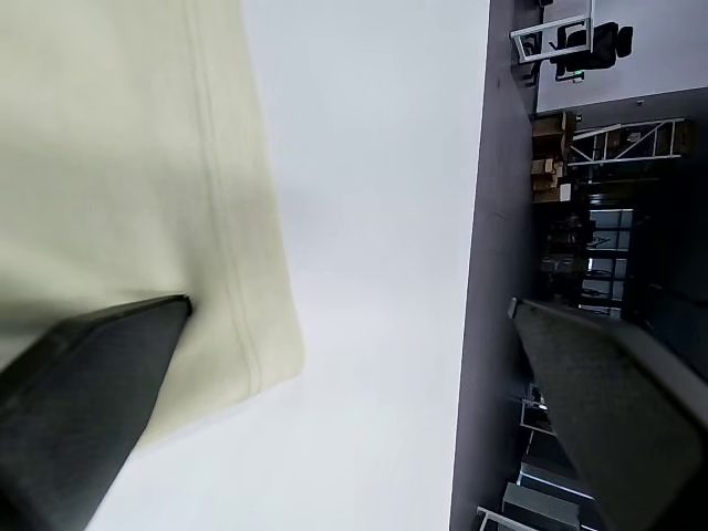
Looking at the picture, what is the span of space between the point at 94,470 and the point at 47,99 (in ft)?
0.243

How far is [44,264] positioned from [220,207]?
0.147ft

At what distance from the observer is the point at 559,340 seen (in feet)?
0.247

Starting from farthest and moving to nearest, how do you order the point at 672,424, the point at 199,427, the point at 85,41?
the point at 199,427 → the point at 85,41 → the point at 672,424

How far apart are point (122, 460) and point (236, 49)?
114mm

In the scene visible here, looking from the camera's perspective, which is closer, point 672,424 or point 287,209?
point 672,424

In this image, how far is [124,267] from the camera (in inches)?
3.27

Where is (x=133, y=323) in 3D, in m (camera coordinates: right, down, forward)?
(-0.045, 0.008, 0.069)

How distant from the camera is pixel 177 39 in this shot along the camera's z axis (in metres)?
0.088

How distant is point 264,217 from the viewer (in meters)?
0.117

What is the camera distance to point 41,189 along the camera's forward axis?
0.225ft

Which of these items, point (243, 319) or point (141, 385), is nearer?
point (141, 385)

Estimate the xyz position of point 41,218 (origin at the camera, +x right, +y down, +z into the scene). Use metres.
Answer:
(-0.065, -0.014, 0.069)

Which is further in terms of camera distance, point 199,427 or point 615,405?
point 199,427

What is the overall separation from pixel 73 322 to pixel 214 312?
0.044m

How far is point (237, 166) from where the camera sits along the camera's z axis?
0.106 metres

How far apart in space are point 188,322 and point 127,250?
25 millimetres

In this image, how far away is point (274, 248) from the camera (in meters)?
0.122

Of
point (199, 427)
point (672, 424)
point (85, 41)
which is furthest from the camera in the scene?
point (199, 427)

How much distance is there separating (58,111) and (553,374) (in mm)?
122

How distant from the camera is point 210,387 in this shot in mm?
105

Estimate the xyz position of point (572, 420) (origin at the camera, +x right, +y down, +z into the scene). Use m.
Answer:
(0.046, 0.029, 0.071)

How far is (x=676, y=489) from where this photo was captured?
0.048m
